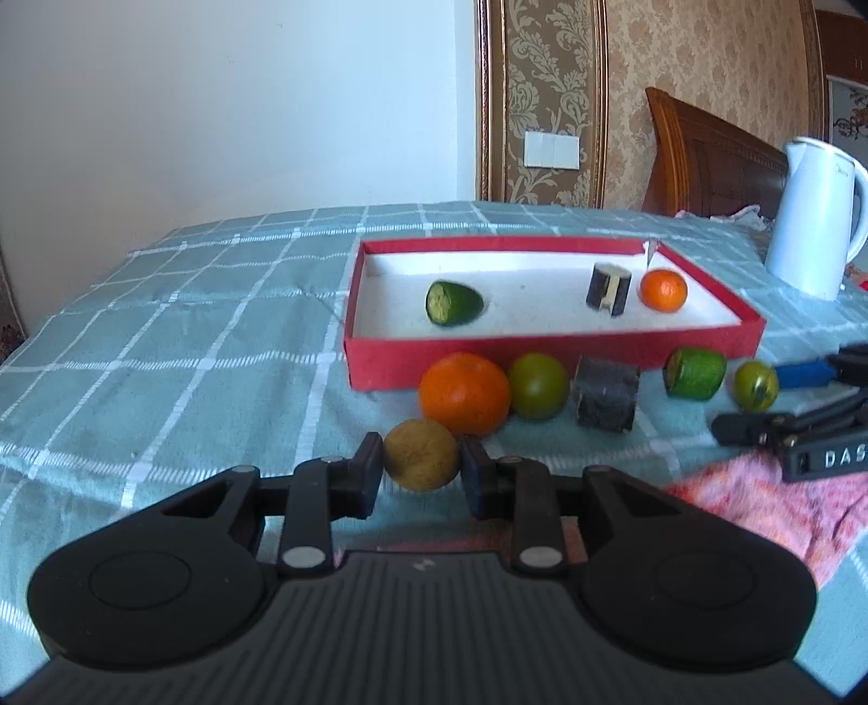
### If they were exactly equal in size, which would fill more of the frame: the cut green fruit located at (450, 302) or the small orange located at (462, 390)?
the small orange

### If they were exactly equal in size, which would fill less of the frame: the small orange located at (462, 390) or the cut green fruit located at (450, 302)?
the cut green fruit

